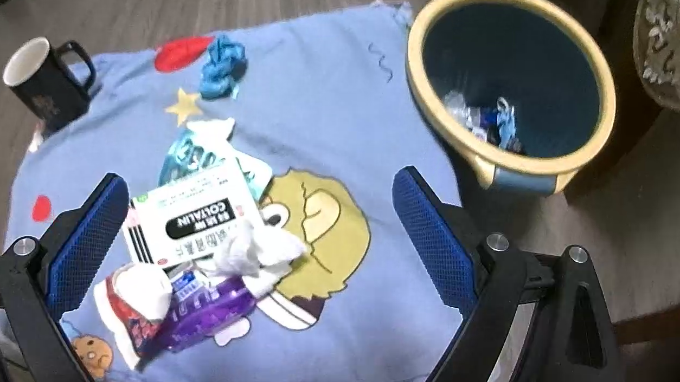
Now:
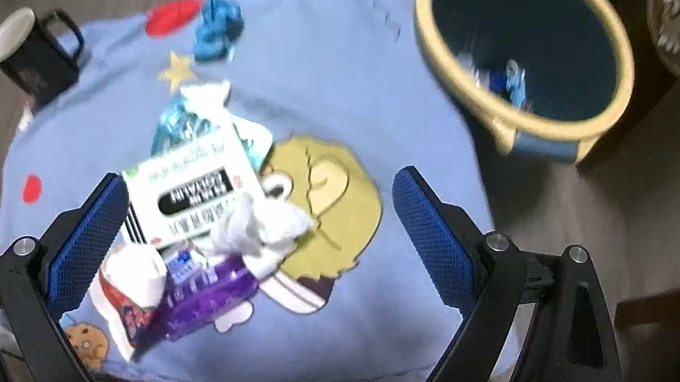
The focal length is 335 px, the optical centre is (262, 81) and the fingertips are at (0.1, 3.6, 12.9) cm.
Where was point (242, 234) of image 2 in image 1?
[243, 256]
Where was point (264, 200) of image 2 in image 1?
[263, 227]
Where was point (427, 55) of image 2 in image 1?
[417, 96]
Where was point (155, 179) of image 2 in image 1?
[164, 205]
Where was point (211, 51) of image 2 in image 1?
[216, 89]
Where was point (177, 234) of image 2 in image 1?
[182, 256]
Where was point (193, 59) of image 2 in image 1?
[200, 95]
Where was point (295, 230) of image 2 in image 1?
[290, 255]
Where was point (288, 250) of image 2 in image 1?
[284, 272]
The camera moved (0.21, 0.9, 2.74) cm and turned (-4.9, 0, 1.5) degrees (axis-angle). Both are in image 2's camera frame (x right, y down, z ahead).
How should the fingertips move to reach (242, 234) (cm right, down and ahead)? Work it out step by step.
In image 1: (243, 256)
Lens distortion: too large to triangulate
Depth ~ 19.4 cm
Right of the camera ~ -1.2 cm
Down from the camera ~ 9.6 cm
Offset = (right, down, depth) - fingertips = (-1.2, 9.6, 19.4) - (0.1, 3.6, 12.9) = (-1.3, 6.0, 6.5) cm
Would closing now pinch that exact spot? no
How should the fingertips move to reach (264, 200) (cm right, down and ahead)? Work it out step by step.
In image 1: (263, 227)
Lens distortion: small
Without the rotation = (263, 227) rotated by (4.9, 0, -1.5) degrees = (266, 194)
Parallax in y = 194 - 200 = -6 px, too small to triangulate
Depth ~ 21.5 cm
Right of the camera ~ 0.2 cm
Down from the camera ~ 8.0 cm
Offset = (right, down, depth) - fingertips = (0.2, 8.0, 21.5) - (0.1, 3.6, 12.9) = (0.1, 4.4, 8.6) cm
Would closing now pinch that exact spot? no
